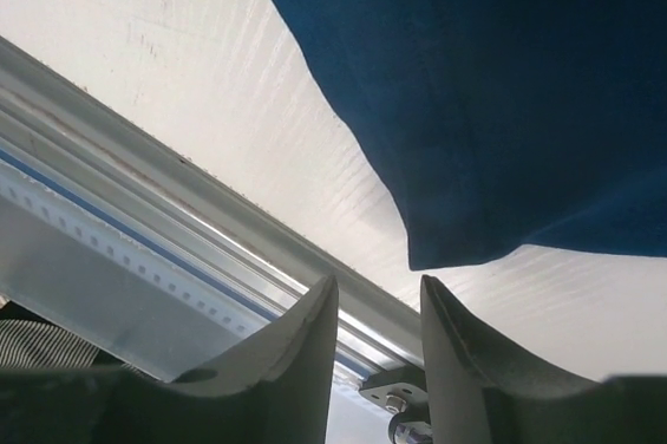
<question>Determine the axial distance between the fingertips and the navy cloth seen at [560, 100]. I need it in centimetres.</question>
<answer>~0.8 centimetres.</answer>
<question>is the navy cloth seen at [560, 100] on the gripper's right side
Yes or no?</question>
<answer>Yes.</answer>
